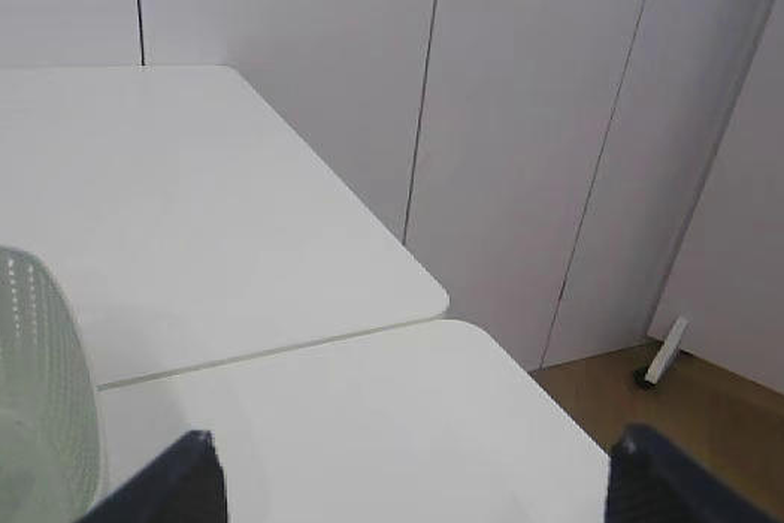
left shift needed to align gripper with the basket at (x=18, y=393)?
Yep
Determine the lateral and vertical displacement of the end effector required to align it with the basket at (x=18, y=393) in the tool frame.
Move 207 millimeters left and 138 millimeters down.
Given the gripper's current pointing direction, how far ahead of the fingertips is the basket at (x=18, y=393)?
Roughly 243 millimeters ahead of the tips.
